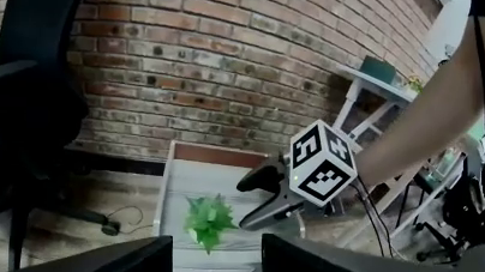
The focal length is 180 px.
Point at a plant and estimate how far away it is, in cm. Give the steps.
Position in the image: (210, 219)
Edges: (188, 201), (223, 233)
Span in the image = √((223 - 188)² + (233 - 201)²) = 47 px
Actual span ≈ 8.9 cm
Distance = focal length · actual span / span in the image = 180 · 8.9 / 47 = 34.1 cm
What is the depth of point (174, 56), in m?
0.63
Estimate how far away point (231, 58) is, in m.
0.66
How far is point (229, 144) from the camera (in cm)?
88.9
